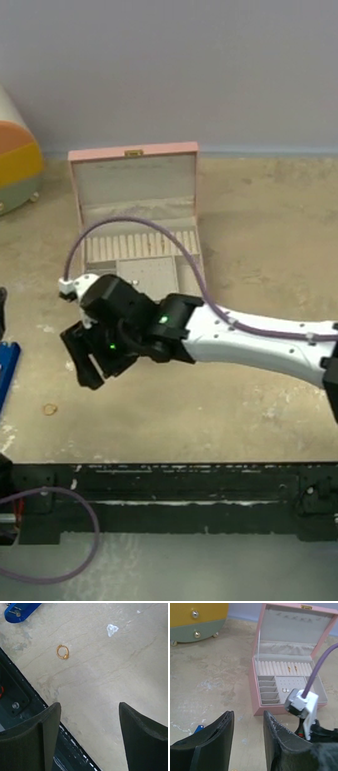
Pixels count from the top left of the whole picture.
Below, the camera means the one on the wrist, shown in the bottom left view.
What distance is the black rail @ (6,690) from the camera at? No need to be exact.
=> 31 cm
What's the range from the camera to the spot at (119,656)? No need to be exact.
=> 23 cm
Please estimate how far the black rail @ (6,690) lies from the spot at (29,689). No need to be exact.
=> 5 cm
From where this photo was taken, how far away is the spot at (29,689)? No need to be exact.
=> 30 cm
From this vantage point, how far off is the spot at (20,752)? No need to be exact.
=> 7 cm
